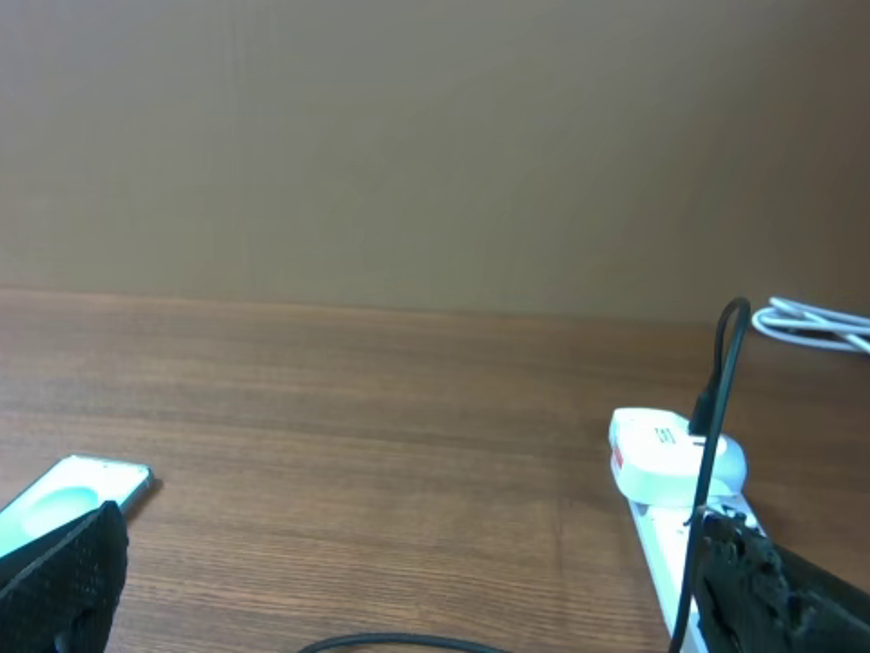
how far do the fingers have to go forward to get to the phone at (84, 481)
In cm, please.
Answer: 22.2 centimetres.
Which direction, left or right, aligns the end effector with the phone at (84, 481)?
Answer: Left.
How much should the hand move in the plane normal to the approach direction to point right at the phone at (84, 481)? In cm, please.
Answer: 20.9 centimetres left / 17.3 centimetres down.
